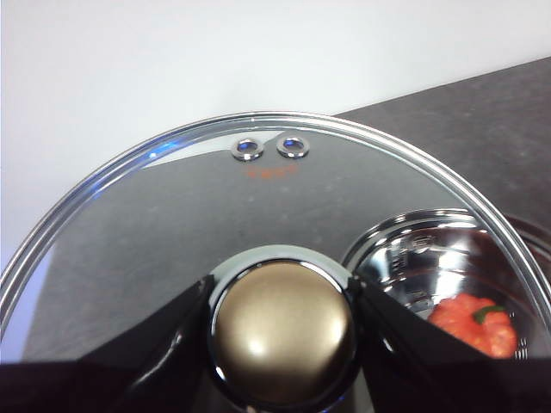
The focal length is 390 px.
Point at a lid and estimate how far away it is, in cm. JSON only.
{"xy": [213, 189], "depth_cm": 76.7}
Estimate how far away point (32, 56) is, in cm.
66.8
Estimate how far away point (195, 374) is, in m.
0.10
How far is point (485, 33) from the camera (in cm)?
82.6
